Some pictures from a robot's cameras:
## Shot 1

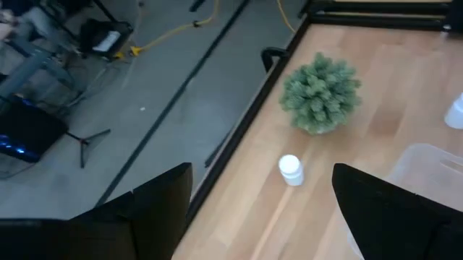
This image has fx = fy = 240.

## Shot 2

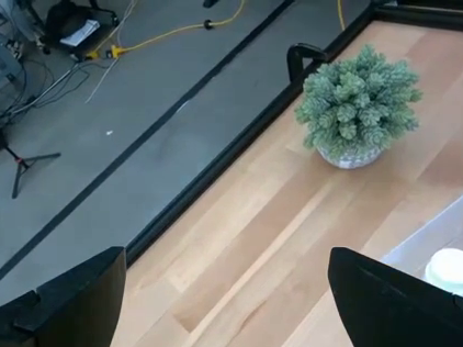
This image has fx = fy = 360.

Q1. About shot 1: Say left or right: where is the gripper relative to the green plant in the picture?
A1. left

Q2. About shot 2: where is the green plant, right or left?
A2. right

